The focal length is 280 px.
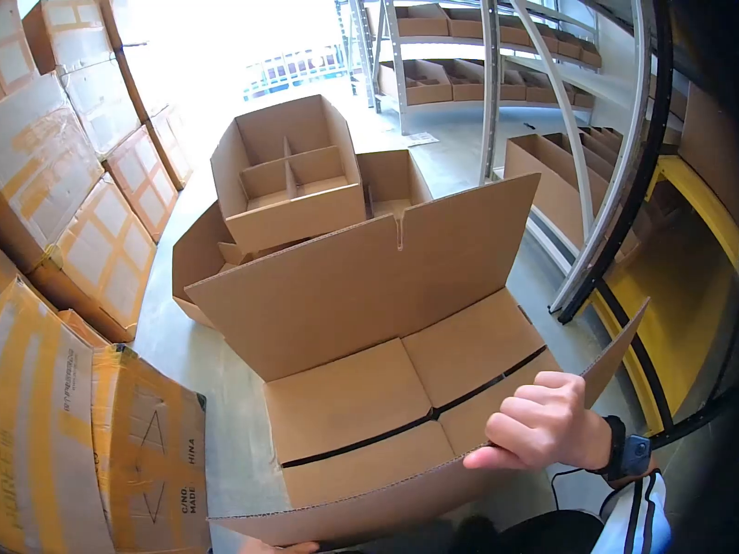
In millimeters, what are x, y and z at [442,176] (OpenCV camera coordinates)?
(344, -455, 1216)

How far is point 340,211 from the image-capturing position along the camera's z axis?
23.57 inches

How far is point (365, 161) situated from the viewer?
1039 millimetres

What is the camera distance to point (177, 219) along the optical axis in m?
1.24

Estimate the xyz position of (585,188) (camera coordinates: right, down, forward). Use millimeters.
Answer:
(525, -201, 507)

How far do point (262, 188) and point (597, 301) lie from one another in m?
1.05

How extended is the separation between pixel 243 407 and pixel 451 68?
7.861 ft

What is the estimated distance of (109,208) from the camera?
2.343ft

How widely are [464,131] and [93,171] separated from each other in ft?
6.49

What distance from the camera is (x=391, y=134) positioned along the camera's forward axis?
1.67 metres

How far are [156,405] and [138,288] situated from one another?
0.70 m

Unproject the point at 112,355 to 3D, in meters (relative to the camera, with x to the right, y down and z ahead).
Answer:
(-0.485, 0.159, 0.361)

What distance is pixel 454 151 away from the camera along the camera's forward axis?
4.571 feet

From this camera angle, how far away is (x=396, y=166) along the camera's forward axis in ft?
3.19

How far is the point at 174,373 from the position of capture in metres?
0.70

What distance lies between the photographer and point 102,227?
660 mm

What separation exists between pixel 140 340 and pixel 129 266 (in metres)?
0.31

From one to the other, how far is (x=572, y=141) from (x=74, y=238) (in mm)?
1407
